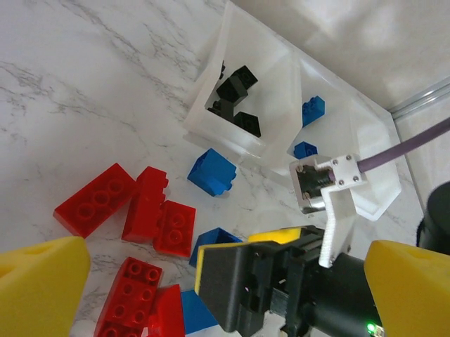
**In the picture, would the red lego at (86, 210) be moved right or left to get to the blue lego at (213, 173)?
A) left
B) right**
B

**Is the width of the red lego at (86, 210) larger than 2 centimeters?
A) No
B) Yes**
B

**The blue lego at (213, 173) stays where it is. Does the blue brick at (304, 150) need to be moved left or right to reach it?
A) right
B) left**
B

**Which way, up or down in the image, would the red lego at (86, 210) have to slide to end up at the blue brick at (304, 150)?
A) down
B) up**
B

